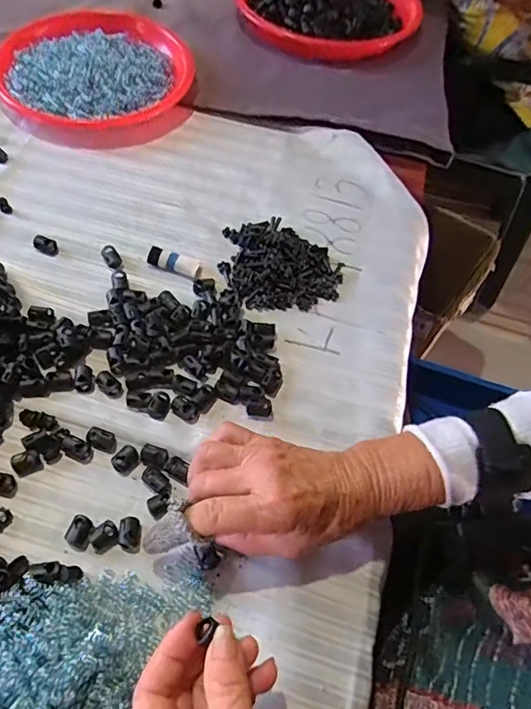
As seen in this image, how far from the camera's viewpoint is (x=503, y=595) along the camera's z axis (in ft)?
0.95

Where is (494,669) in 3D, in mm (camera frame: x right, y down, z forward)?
(125, 176, 287)

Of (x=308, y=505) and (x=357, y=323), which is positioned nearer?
(x=308, y=505)

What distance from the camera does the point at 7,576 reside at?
29.4 centimetres

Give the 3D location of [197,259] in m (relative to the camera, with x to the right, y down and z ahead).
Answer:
(-0.067, -0.087, 0.483)

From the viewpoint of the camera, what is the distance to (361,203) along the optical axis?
0.54m

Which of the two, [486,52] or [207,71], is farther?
[486,52]

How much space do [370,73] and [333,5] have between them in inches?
3.76

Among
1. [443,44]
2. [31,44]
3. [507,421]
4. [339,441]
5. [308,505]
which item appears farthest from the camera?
[443,44]

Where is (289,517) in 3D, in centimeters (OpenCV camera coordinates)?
(1.2, 9.6, 29.3)

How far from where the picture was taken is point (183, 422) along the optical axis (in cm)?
38.6

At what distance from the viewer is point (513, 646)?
28.7cm

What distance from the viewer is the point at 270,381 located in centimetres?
41.5

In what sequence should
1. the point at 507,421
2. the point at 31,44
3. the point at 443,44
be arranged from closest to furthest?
the point at 507,421 < the point at 31,44 < the point at 443,44

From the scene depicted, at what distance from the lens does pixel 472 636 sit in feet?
1.05

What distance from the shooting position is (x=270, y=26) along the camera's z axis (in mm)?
650

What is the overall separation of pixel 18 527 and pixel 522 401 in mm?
348

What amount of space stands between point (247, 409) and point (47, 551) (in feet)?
0.58

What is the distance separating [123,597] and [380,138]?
1.668 ft

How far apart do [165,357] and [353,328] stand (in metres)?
0.17

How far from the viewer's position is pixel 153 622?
30.8 centimetres

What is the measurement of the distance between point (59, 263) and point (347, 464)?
314 mm

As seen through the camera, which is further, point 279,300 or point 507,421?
point 279,300
